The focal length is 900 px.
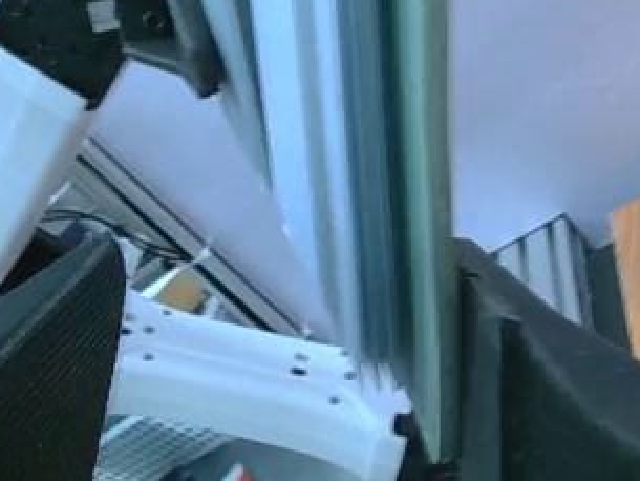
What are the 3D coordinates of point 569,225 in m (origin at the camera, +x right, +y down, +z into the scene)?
(0.223, -0.015, 0.810)

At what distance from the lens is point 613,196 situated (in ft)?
2.596

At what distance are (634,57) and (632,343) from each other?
0.744 feet

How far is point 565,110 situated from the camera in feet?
2.452

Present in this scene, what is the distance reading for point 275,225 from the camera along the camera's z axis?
0.863 m

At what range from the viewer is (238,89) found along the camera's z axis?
190 mm

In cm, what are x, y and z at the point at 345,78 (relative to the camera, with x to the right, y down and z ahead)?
(0.3, -2.0, 10.8)

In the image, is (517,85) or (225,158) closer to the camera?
(517,85)

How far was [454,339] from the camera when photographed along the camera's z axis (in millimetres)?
128

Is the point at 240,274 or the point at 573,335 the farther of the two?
the point at 240,274

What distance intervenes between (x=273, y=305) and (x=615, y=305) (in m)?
0.344

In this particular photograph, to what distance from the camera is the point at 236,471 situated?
89.7 cm

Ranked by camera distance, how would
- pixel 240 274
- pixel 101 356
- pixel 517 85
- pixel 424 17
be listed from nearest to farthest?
1. pixel 424 17
2. pixel 101 356
3. pixel 517 85
4. pixel 240 274

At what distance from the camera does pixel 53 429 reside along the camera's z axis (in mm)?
111

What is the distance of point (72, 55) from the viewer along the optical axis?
0.382 m

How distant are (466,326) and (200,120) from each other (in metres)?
0.698

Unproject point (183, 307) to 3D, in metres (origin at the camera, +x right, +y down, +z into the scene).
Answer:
(-0.129, 0.062, 0.869)

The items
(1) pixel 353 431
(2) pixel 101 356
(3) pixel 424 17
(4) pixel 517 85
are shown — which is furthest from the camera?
(4) pixel 517 85

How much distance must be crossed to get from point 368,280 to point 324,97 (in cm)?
2.6

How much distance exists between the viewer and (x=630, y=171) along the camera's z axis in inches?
30.42

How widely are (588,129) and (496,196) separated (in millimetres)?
104
